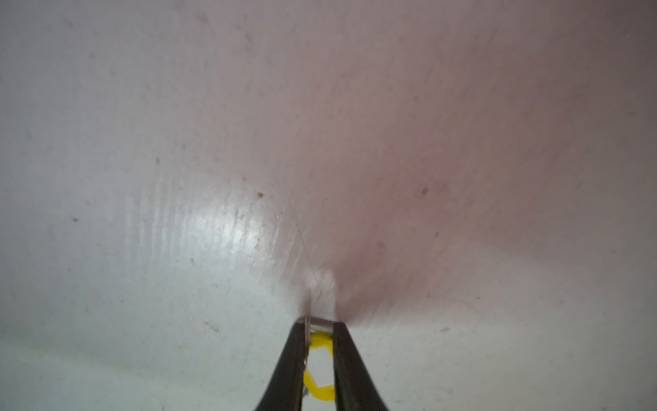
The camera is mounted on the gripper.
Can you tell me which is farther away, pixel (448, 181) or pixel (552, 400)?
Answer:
pixel (552, 400)
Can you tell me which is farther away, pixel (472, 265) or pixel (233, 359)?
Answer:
pixel (233, 359)
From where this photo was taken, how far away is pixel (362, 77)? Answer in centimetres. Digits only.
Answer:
6.3
